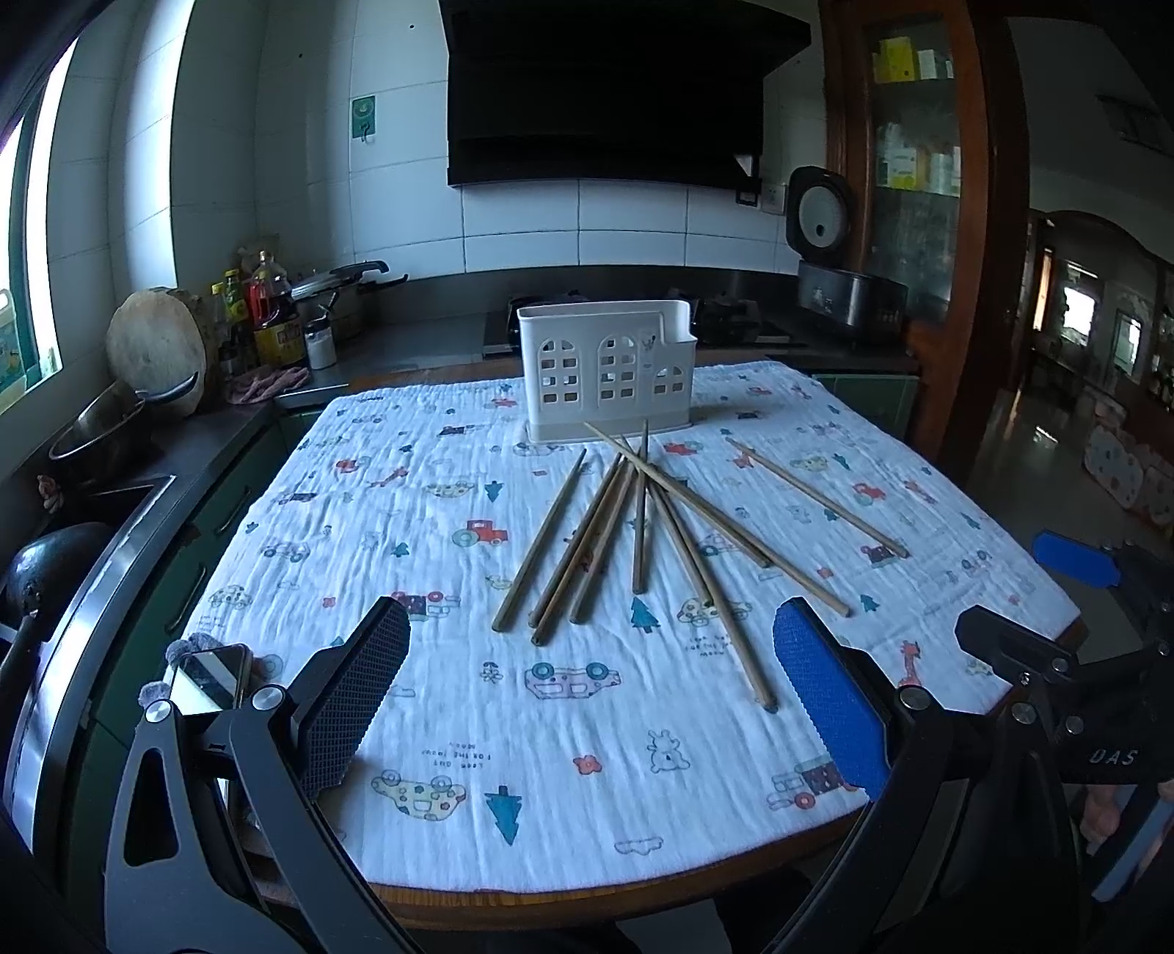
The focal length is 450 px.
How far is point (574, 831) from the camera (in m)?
0.169
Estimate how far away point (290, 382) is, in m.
0.749
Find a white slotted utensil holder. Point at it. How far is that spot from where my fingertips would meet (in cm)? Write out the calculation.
Where the fingertips would meet: pixel (591, 592), depth ≈ 13.1 cm
White slotted utensil holder: pixel (606, 371), depth ≈ 47.4 cm
Ahead = object depth - fingertip depth = 47.4 - 13.1 = 34.3 cm
Right of the fingertips ≈ 1.5 cm
Down from the fingertips ≈ -14.4 cm
Distance = sqrt(ahead^2 + right^2 + down^2) = sqrt(34.3^2 + 1.5^2 + (-14.4)^2) = 37.2 cm
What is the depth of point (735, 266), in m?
1.310
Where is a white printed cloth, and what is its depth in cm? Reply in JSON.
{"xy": [456, 705], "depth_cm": 23.0}
